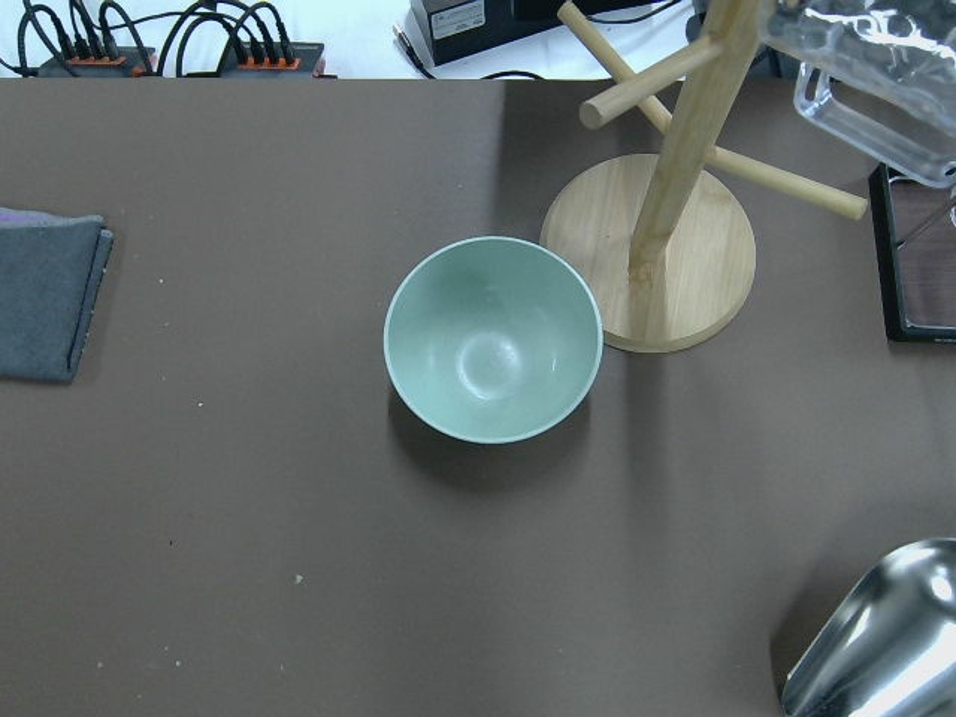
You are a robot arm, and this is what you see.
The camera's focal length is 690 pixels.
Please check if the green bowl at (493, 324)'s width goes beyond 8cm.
Yes.

